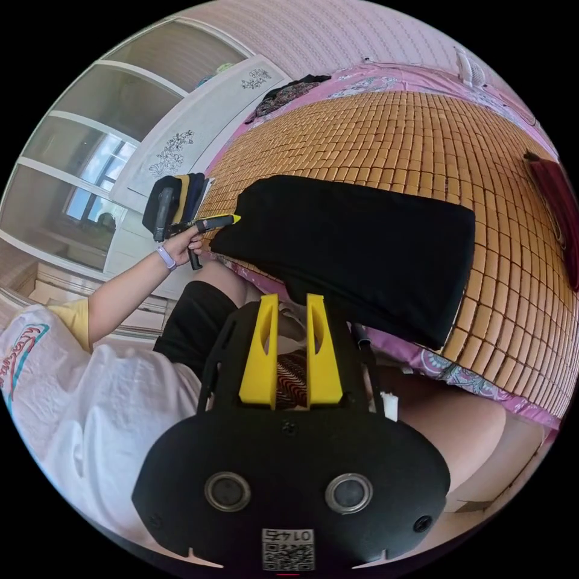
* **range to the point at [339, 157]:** 35.0 cm
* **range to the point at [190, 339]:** 34.9 cm
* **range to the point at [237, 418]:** 4.6 cm
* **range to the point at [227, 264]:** 55.2 cm
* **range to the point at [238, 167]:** 68.5 cm
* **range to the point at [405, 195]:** 22.6 cm
